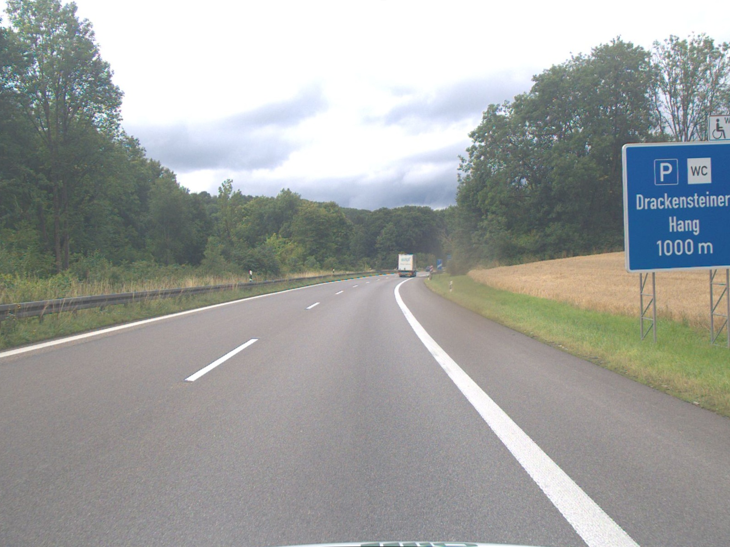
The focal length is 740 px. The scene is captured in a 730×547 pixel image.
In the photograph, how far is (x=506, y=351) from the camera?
47.3ft

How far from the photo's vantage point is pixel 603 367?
12.1 metres

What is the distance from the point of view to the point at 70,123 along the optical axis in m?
59.7

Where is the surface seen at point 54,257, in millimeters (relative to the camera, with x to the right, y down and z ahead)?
(-21945, -1089, 52648)

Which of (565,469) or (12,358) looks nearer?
(565,469)

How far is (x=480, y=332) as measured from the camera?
18794 mm

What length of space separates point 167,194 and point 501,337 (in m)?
68.4

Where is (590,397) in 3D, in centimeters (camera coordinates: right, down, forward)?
(283, 149, 921)

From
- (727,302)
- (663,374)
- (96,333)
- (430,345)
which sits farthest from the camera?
(727,302)

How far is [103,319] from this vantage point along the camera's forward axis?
19.2m

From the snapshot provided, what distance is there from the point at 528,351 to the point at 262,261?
46622 mm

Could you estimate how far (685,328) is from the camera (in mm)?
21584

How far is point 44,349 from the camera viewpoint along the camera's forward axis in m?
13.7

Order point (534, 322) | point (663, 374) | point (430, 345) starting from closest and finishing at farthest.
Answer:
point (663, 374)
point (430, 345)
point (534, 322)

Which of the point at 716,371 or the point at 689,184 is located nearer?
the point at 716,371

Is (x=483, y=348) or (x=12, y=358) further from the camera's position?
(x=483, y=348)

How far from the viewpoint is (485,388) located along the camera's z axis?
9.77 meters

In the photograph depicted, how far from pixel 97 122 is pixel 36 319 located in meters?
47.0

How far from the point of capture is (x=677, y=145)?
16416 millimetres

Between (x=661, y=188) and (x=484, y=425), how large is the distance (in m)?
12.6

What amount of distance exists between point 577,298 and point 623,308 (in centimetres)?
639

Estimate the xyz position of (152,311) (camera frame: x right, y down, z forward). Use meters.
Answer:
(-6.59, 1.11, 22.97)

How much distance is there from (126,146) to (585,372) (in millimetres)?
55689
